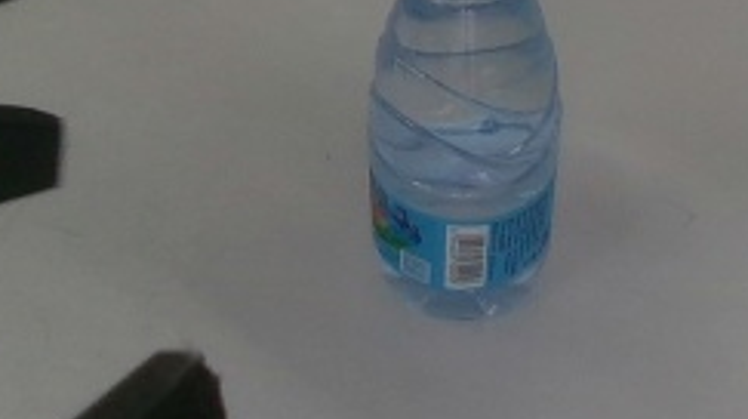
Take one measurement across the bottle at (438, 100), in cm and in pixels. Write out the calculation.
Actual span ≈ 5.9 cm
Endpoints: (370, 100), (558, 100)
Span in the image = 558 - 370 = 188 px
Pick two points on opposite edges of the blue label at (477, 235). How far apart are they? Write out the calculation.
Actual span ≈ 6.1 cm
Endpoints: (374, 231), (549, 239)
Span in the image = √((549 - 374)² + (239 - 231)²) = 175 px
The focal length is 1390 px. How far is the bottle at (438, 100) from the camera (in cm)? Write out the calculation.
Depth = focal length · actual span / span in the image = 1390 · 5.9 / 188 = 43.6 cm
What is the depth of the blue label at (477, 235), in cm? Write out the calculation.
Depth = focal length · actual span / span in the image = 1390 · 6.1 / 175 = 48.5 cm
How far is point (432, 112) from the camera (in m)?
0.425
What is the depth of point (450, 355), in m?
0.496
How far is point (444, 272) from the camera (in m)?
0.468
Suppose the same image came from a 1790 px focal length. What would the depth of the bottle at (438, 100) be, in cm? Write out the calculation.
Depth = focal length · actual span / span in the image = 1790 · 5.9 / 188 = 56.2 cm
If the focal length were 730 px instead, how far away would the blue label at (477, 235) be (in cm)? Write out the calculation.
Depth = focal length · actual span / span in the image = 730 · 6.1 / 175 = 25.4 cm
